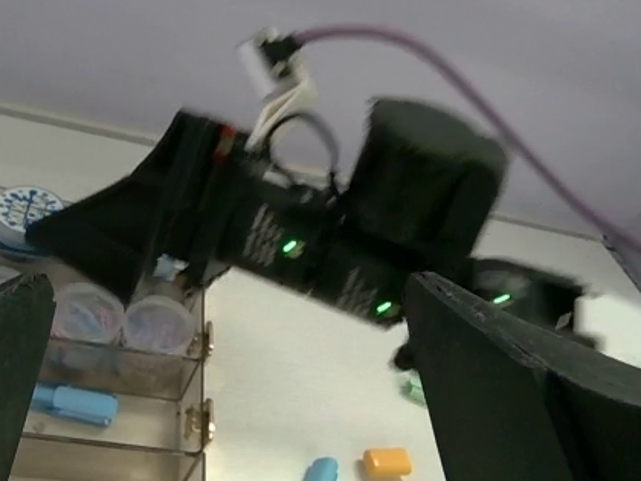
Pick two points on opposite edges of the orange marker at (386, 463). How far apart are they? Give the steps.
True span: about 4.3 cm
Endpoints: (363, 463), (411, 463)
Apparent span = 411 - 363 = 48 px
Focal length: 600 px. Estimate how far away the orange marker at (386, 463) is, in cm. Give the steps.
Distance = focal length * true span / apparent span = 600 * 4.3 / 48 = 53.8 cm
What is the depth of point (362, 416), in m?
0.56
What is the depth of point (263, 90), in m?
0.32
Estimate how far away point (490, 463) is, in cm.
9.9
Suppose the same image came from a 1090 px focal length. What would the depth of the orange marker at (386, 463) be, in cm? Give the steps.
Distance = focal length * true span / apparent span = 1090 * 4.3 / 48 = 97.6 cm
